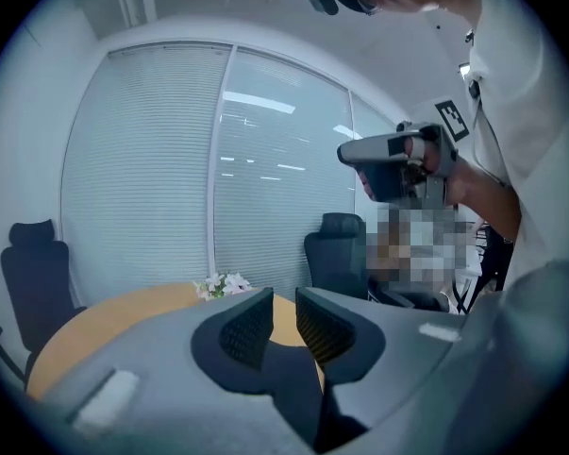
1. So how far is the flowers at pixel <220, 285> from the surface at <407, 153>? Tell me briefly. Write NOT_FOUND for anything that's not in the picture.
As the crow flies, the flowers at pixel <220, 285> to the surface at <407, 153> is 59 cm.
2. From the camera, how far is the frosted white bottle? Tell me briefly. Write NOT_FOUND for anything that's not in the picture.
NOT_FOUND
